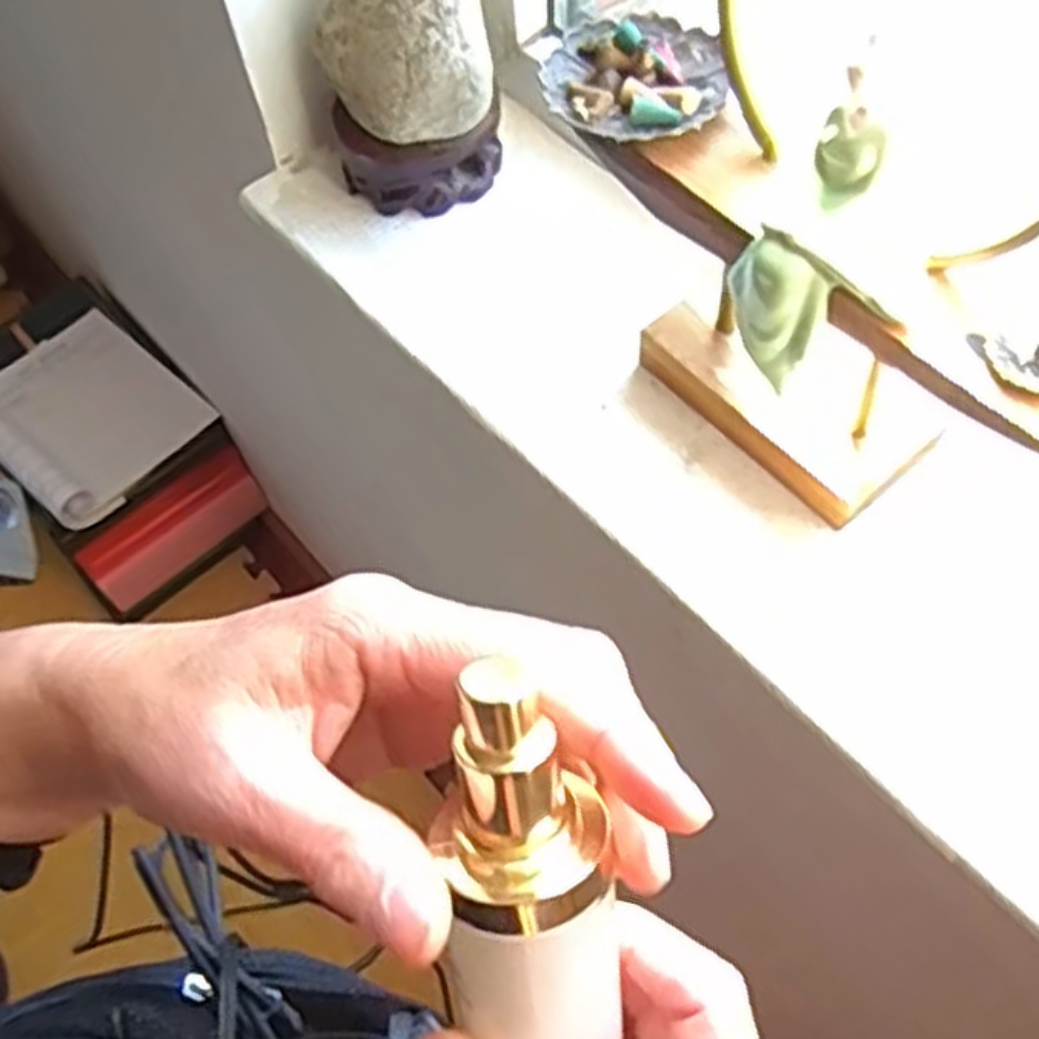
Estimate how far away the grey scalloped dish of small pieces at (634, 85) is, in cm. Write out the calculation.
Edge pixels: (538, 77), (728, 77)
True size ~ 8.1 cm
Size in the image = 728 - 538 = 190 px
Focal length ~ 1060 px
Depth = focal length * true size / size in the image = 1060 * 8.1 / 190 = 45.2 cm
